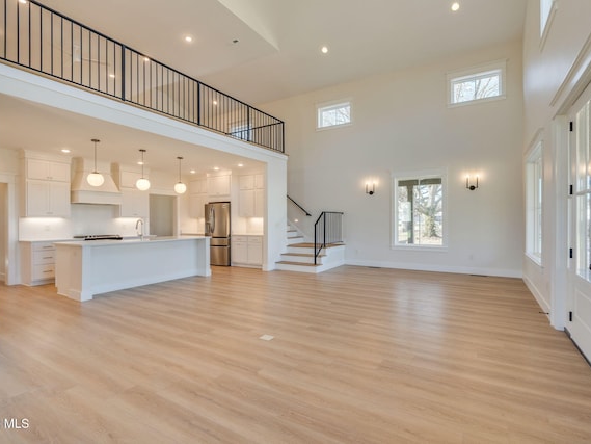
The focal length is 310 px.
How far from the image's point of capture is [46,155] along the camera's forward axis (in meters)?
6.63

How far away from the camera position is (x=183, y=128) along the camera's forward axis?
18.1ft

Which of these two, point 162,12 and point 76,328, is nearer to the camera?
point 76,328

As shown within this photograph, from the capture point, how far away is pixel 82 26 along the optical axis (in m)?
4.23

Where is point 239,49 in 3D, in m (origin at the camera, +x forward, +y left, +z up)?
(7.41, 1.33, 4.14)

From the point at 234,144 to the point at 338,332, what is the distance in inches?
185

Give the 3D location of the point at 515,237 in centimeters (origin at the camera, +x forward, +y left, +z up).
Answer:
(627, -465, -33)

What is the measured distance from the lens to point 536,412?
6.17ft

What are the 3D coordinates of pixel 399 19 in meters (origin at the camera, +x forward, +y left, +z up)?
(6.31, -2.18, 4.23)

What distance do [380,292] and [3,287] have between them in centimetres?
698

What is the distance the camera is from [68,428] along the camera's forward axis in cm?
185

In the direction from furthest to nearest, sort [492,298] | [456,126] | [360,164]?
1. [360,164]
2. [456,126]
3. [492,298]

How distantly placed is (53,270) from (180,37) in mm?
5672

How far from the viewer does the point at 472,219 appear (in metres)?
6.71

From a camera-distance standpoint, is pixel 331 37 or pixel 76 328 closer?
pixel 76 328

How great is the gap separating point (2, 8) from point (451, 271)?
10384mm

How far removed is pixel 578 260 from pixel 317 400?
2.91m

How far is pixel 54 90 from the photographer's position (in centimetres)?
390

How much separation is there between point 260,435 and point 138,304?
358cm

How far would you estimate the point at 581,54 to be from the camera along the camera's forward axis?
92.3 inches

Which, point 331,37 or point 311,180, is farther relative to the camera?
point 311,180

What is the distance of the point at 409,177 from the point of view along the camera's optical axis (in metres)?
7.49

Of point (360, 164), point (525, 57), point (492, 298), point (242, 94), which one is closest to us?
point (492, 298)
